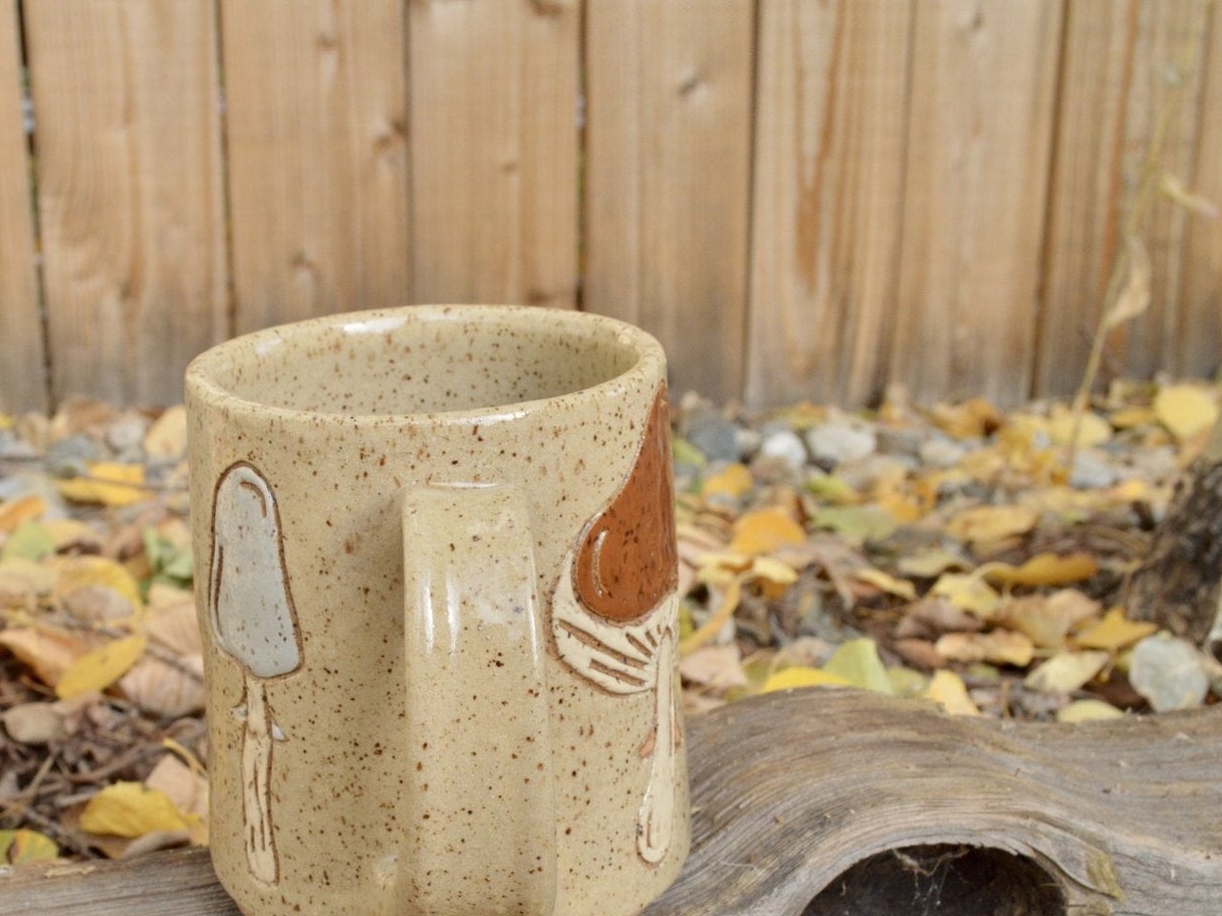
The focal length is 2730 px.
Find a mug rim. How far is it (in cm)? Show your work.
Location: (425, 313)
Edge pixels: (189, 374), (662, 347)
Size in pixels = √((662 − 189)² + (374 − 347)²) = 474 px
Physical size ≈ 8.3 cm
Depth = focal length × physical size ÷ size in pixels = 2730 × 8.3 ÷ 474 = 47.8 cm
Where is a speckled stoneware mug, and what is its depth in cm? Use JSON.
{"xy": [437, 632], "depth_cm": 42.4}
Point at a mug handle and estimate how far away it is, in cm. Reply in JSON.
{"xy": [472, 723], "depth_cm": 43.0}
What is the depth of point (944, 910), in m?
0.51
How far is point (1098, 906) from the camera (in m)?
0.49
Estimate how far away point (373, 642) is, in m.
0.45
